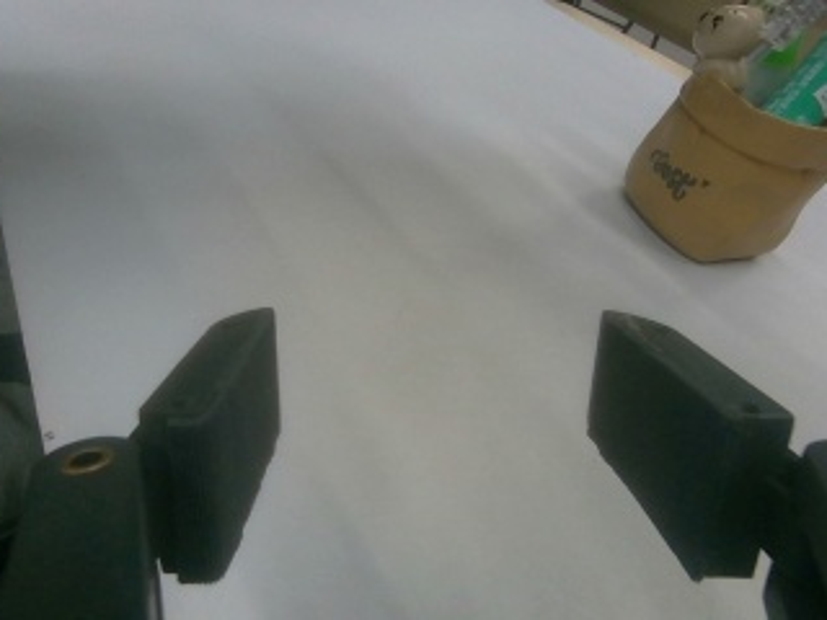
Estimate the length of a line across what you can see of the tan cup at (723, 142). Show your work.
Physical size ≈ 7.4 cm
Edges: (675, 104), (803, 206)
Size in the image = √((803 − 675)² + (206 − 104)²) = 164 px
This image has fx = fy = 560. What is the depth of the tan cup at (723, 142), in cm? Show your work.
Distance from the camera = focal length × physical size / size in the image = 560 × 7.4 / 164 = 25.3 cm
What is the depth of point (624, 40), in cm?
51.7
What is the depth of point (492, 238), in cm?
27.1
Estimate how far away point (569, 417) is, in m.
0.202
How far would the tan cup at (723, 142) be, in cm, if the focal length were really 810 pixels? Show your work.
Distance from the camera = focal length × physical size / size in the image = 810 × 7.4 / 164 = 36.5 cm
